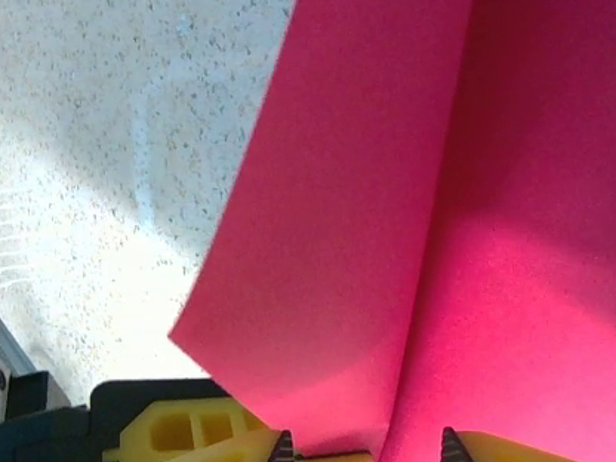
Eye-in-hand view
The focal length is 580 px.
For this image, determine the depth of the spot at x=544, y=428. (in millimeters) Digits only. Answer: 123
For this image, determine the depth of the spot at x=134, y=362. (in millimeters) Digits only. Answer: 319
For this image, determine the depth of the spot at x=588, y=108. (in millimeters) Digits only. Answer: 103
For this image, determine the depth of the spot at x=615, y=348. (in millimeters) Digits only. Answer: 107
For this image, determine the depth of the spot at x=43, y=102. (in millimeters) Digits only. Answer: 358
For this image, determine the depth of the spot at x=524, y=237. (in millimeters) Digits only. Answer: 118
